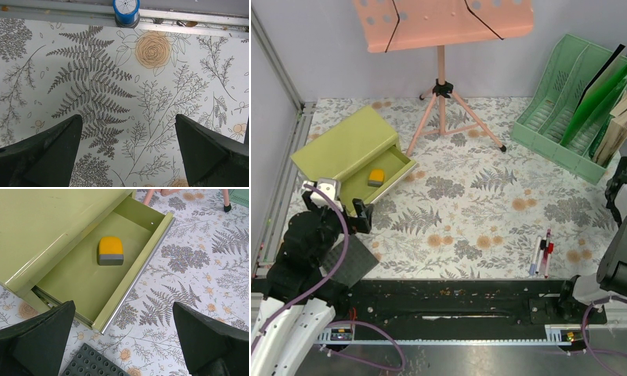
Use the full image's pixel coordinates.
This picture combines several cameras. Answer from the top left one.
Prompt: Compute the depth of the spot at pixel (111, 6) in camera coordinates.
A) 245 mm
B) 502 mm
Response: A) 245 mm

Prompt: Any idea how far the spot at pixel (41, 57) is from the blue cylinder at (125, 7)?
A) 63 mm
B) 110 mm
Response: B) 110 mm

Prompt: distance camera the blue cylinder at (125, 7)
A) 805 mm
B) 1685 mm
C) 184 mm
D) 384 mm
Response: C) 184 mm

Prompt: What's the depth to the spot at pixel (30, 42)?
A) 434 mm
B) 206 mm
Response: B) 206 mm

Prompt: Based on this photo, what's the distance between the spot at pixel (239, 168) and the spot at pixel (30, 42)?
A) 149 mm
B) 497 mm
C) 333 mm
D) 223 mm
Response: D) 223 mm

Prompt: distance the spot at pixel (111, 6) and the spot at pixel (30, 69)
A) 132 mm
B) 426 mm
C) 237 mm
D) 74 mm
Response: A) 132 mm

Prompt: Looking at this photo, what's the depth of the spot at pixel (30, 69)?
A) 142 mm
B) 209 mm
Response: B) 209 mm

